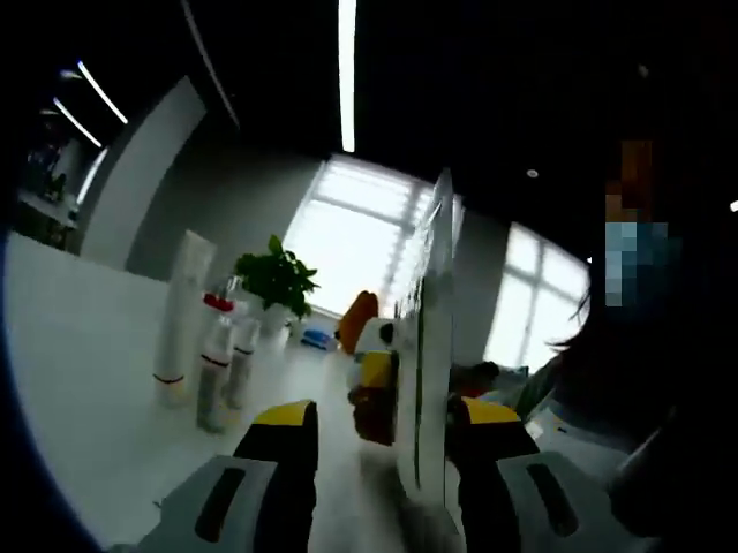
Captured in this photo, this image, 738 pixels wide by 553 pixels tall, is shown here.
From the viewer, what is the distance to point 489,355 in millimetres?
2437

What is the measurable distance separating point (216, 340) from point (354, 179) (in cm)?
275.5

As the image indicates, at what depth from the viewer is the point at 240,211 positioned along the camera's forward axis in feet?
7.536

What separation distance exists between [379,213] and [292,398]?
95.15 inches

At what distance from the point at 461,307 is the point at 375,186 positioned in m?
1.646

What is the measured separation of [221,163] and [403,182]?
2353 millimetres

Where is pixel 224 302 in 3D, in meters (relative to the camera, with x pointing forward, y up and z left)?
(0.263, -0.015, 0.198)

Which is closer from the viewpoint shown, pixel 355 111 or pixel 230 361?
pixel 230 361

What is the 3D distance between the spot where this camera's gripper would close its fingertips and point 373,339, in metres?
0.150

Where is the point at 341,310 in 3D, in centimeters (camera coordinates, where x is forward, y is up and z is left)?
(238.9, -19.7, 38.6)

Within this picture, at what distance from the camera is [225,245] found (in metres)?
2.227

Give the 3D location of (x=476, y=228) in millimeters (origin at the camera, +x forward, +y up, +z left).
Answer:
(2647, 720, -1114)

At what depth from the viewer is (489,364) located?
2233mm

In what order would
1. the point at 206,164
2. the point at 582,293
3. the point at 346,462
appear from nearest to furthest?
the point at 346,462 < the point at 206,164 < the point at 582,293

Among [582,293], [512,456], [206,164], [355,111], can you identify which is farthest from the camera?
[582,293]

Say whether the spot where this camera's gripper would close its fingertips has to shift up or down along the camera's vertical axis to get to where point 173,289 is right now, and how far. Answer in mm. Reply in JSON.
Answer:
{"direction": "up", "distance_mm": 51}

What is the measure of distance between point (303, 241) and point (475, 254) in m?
1.878

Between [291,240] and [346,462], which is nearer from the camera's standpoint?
[346,462]

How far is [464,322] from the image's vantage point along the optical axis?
2.474m

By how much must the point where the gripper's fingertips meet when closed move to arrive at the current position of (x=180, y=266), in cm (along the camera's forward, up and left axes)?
(5.0, 7.3, 18.9)

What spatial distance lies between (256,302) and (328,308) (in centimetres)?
155.8

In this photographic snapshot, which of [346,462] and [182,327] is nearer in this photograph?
[182,327]

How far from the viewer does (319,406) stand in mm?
383

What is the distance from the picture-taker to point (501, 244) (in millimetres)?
2642

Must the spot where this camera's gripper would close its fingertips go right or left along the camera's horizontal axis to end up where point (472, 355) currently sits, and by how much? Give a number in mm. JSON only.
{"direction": "right", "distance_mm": 970}

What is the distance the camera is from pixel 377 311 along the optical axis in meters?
1.456

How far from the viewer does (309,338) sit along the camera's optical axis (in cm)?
103.1
